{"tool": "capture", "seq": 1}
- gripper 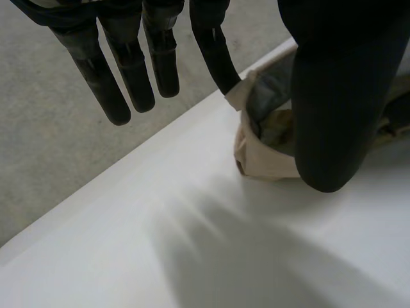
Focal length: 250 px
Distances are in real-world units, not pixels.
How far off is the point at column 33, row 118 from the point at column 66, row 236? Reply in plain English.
Around 282 millimeters.
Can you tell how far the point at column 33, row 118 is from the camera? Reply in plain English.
Looks like 536 millimeters.
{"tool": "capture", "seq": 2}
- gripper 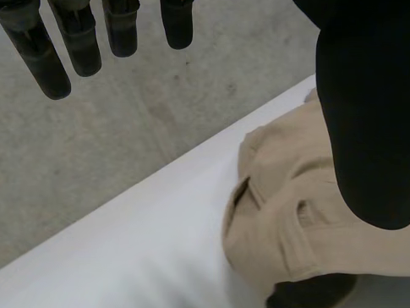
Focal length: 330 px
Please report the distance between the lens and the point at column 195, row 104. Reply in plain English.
Roughly 738 millimeters from the viewpoint.
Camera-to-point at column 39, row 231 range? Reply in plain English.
Approximately 596 millimeters.
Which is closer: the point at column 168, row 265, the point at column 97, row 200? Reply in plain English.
the point at column 168, row 265
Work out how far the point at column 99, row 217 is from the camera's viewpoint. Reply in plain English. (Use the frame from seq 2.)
I'd say 587 millimeters.
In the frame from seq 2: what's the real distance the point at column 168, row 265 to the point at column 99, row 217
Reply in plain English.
roughly 262 millimeters
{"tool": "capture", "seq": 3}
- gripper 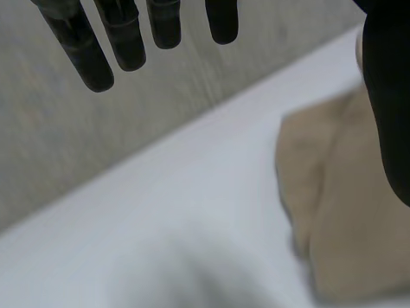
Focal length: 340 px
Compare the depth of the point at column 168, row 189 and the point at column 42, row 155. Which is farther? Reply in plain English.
The point at column 42, row 155, by depth.
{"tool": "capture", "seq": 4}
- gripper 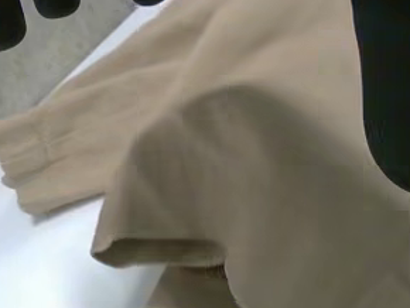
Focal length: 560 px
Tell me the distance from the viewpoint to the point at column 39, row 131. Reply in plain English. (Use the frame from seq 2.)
Maybe 591 millimeters.
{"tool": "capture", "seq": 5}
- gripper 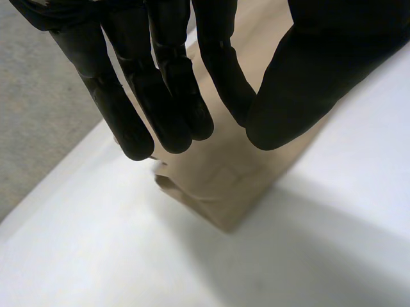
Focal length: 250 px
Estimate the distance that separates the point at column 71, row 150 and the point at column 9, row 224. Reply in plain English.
My estimate is 197 millimeters.
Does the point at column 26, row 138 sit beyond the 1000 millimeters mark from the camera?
No
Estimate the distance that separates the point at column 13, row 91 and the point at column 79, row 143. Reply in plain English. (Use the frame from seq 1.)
They're about 163 millimeters apart.
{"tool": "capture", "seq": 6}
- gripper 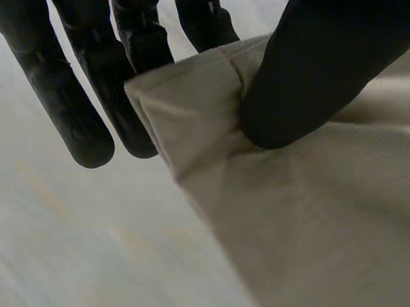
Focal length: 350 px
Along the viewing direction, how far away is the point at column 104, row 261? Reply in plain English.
Around 500 millimeters.
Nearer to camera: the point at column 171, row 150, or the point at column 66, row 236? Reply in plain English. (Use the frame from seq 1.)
The point at column 66, row 236 is closer.
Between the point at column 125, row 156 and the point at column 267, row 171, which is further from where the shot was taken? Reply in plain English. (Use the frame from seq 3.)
Looks like the point at column 125, row 156.
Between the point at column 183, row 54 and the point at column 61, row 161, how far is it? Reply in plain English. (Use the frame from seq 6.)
About 271 millimeters apart.
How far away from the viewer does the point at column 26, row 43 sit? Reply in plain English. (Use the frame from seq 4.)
611 millimeters or so.
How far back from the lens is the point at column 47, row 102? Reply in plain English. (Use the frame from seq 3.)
Around 579 millimeters.
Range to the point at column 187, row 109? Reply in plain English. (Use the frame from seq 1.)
I'd say 673 millimeters.
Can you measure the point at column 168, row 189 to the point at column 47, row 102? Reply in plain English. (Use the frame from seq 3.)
Around 264 millimeters, point to point.
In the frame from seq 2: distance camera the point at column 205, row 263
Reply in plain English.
Depth: 351 millimeters.
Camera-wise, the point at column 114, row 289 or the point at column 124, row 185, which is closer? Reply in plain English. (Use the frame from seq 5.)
That would be the point at column 114, row 289.
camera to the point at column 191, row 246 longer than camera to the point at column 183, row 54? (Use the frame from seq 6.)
No
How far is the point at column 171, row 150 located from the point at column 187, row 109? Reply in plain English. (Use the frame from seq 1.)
Straight line: 216 millimeters.
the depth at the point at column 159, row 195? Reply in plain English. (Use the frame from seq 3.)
About 480 millimeters.
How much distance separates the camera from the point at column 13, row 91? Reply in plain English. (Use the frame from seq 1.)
That's 512 millimeters.
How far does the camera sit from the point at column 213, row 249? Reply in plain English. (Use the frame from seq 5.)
Roughly 224 millimeters from the viewpoint.
